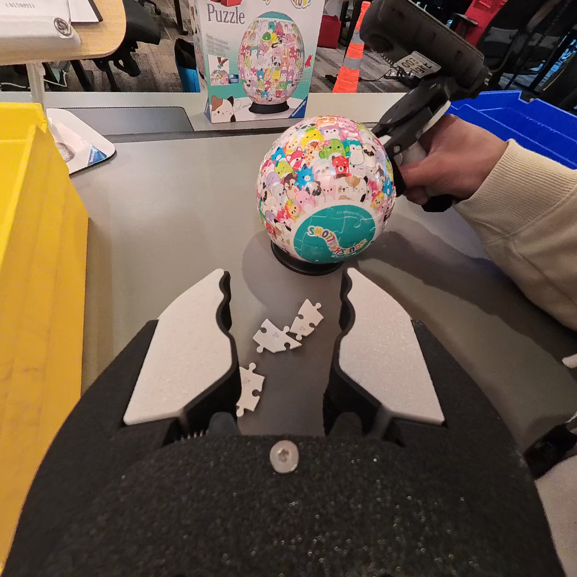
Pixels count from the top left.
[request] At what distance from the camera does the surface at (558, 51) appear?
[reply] 106.5 in
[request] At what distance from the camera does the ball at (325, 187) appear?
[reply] 7.0 in
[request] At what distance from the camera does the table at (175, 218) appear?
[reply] 11.3 in
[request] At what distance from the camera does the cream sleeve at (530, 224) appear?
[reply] 9.2 in
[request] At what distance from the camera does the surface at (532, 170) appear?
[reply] 8.5 in
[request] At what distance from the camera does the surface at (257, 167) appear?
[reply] 14.6 in
